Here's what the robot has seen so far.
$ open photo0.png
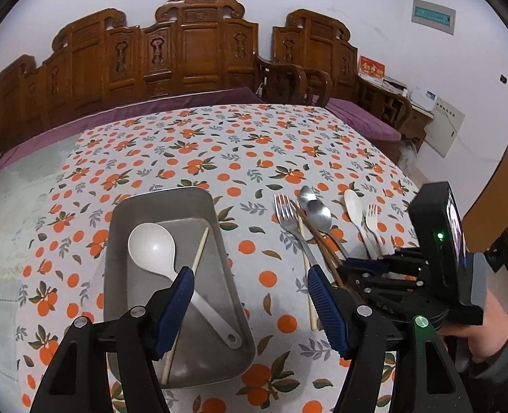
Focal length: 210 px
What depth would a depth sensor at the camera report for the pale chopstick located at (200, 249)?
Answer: Approximately 9.6in
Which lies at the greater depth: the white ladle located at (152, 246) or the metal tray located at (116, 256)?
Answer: The white ladle
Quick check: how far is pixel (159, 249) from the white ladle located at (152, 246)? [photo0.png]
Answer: Approximately 0.3in
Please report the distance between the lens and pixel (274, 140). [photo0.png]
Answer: Approximately 18.5in
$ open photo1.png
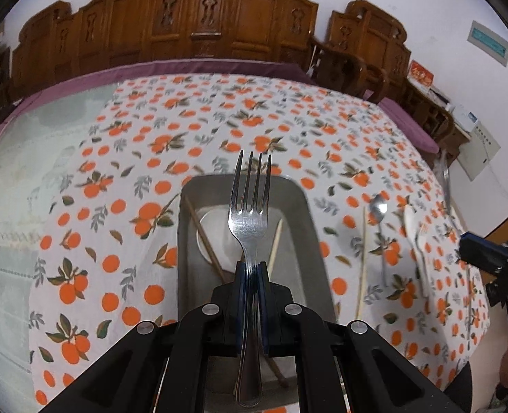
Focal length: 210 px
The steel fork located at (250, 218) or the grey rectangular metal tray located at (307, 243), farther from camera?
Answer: The grey rectangular metal tray
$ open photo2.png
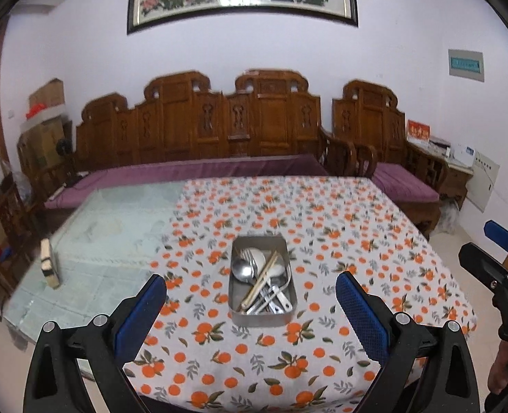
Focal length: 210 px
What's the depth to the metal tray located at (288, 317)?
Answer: Approximately 13.2in
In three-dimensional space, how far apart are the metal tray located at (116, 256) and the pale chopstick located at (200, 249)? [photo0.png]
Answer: Approximately 4.0in
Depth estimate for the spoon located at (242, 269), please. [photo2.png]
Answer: Approximately 16.6in
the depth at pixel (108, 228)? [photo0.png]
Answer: Approximately 9.9in
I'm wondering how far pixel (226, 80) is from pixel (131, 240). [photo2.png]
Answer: Approximately 51.0in
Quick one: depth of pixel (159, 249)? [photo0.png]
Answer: Approximately 8.7in
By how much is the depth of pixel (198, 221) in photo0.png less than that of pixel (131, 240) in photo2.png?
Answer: 11.3in
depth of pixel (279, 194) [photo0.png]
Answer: Approximately 13.2in
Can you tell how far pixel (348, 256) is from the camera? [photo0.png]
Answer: Approximately 10.2in
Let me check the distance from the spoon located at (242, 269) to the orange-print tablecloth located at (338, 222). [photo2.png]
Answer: Approximately 14.2in
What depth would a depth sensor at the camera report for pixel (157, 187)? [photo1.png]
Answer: Approximately 9.9in
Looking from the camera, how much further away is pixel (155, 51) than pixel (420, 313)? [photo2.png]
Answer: Approximately 33.8in
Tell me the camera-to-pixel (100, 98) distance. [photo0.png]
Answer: Approximately 34.3in
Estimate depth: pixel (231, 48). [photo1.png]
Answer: Approximately 35.8in
